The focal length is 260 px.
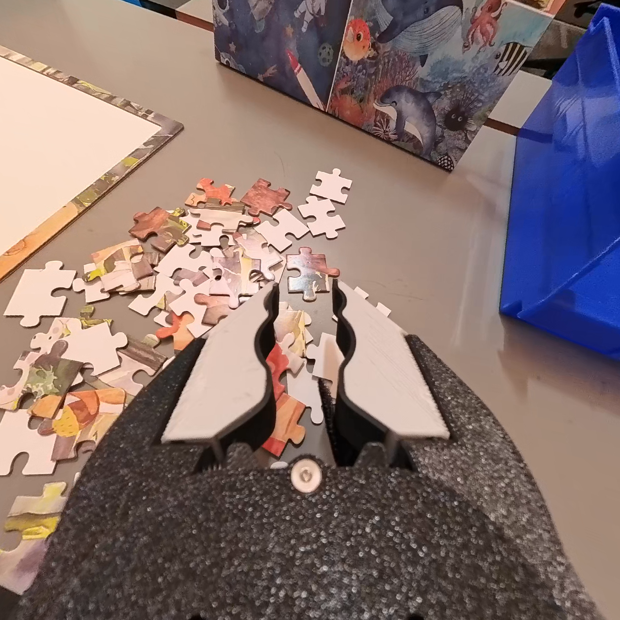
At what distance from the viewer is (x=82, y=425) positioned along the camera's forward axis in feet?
0.471

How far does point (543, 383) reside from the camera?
18.5 centimetres

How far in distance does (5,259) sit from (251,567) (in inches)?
9.99

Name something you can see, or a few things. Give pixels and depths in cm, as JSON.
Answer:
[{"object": "table", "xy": [419, 234], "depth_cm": 23.1}]

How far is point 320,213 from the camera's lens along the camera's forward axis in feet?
0.747

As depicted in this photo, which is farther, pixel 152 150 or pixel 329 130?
pixel 329 130

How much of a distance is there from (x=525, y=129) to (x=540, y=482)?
13.99 inches

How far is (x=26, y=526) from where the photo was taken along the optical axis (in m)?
0.125

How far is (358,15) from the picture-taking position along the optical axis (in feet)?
0.744

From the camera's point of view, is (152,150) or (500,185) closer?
(152,150)

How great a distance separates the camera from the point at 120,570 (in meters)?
0.040

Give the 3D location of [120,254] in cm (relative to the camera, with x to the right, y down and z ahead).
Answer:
(-13.6, -4.0, 18.6)

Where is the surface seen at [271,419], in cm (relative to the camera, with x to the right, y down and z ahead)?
(-1.1, 3.2, 7.6)

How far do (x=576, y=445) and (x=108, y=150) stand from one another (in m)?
0.425

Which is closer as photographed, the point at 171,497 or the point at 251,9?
the point at 171,497

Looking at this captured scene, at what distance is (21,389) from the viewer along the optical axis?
14.7 centimetres

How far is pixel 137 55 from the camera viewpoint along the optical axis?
0.295 m

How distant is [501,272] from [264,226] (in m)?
0.206
